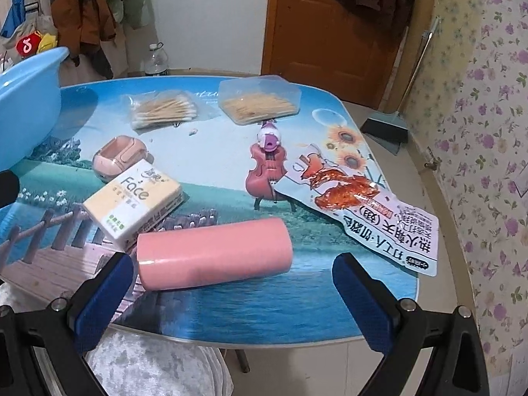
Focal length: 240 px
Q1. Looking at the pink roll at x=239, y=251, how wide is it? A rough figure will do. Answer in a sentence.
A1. To grasp the pink roll at x=239, y=251, the gripper must open about 33 millimeters.

